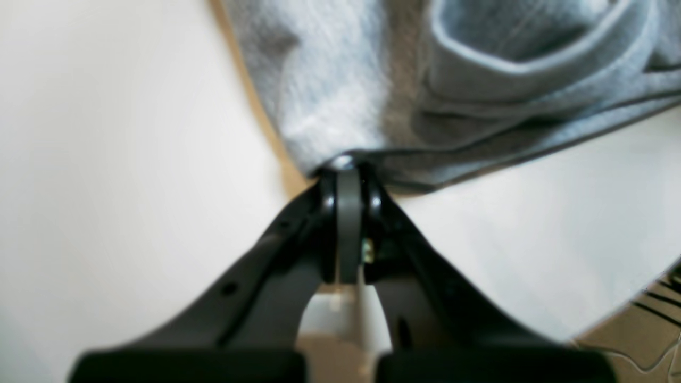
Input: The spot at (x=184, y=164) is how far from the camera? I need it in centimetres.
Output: 14.2
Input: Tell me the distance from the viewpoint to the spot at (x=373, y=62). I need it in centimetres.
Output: 12.1
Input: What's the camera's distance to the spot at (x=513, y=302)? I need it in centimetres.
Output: 14.2
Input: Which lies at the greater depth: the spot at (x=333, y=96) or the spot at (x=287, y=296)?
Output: spot at (x=333, y=96)
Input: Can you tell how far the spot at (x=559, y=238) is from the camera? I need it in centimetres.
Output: 13.6
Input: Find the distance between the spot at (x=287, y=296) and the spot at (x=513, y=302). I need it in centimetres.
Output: 12.0
